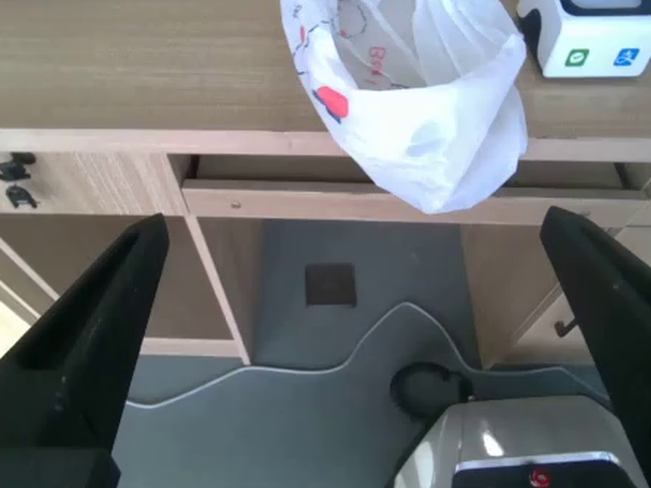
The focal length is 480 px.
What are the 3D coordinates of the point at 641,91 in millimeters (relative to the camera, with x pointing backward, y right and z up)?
(-472, 301, 146)

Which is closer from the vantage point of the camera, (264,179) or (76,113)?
(76,113)

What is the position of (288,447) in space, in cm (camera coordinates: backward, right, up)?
(-94.0, -7.4, -40.2)

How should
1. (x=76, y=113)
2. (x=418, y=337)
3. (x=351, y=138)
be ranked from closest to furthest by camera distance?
(x=351, y=138)
(x=76, y=113)
(x=418, y=337)

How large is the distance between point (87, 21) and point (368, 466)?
2.820ft

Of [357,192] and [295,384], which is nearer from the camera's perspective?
[357,192]

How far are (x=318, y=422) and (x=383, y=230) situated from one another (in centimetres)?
49.6

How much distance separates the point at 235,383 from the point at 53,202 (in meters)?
0.597

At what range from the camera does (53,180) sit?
19.74 inches

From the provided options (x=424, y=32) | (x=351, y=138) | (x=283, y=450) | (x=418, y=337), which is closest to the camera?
(x=351, y=138)

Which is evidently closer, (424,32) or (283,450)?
(424,32)

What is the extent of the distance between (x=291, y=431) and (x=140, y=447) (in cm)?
30.1

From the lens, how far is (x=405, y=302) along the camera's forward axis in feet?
3.632

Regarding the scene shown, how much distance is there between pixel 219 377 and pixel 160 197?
1.941 ft

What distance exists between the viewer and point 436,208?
0.372 m

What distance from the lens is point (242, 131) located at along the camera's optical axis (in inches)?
16.89

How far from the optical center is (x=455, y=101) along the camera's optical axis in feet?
1.119

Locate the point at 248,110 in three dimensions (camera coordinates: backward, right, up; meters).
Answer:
(-0.443, -0.071, 0.122)

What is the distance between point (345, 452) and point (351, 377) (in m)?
0.148

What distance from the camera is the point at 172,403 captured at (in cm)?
98.3

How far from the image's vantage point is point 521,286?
2.742 ft

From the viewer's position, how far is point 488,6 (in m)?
0.496

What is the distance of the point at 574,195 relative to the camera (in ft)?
1.730
